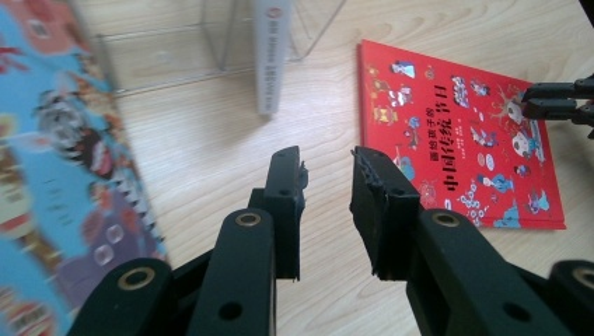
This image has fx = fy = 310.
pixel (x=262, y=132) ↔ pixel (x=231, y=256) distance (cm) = 19.5
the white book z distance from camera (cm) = 16.8
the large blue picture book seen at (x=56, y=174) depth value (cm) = 13.5
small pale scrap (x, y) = small pale scrap not found
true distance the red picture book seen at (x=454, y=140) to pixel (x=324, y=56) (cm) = 15.4
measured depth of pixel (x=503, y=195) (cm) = 30.8
